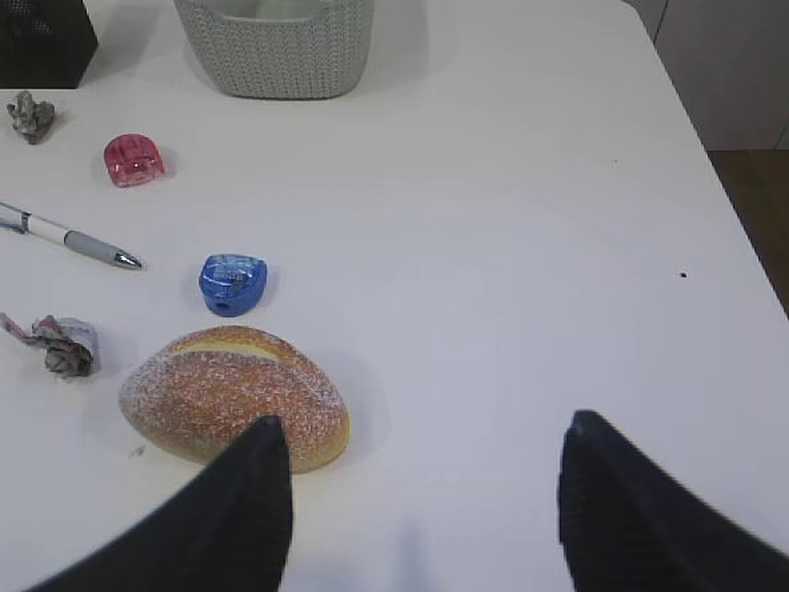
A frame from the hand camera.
**How far left or right should I steer the arm to line up with the bread at (x=220, y=379)? A rough figure will do. Answer in a sentence.**
The side offset from the fingertips to the bread at (x=220, y=379) works out to 92 millimeters to the left.

**Give the depth of the bread at (x=220, y=379) relative to the camera. A rough figure will do. Answer in a sentence.**
Relative to the camera, the bread at (x=220, y=379) sits at a depth of 308 millimeters.

**Relative to my gripper, is the blue pencil sharpener at (x=232, y=280) on the left or the right? Answer in a sentence.**
Relative to my fingers, the blue pencil sharpener at (x=232, y=280) is on my left.

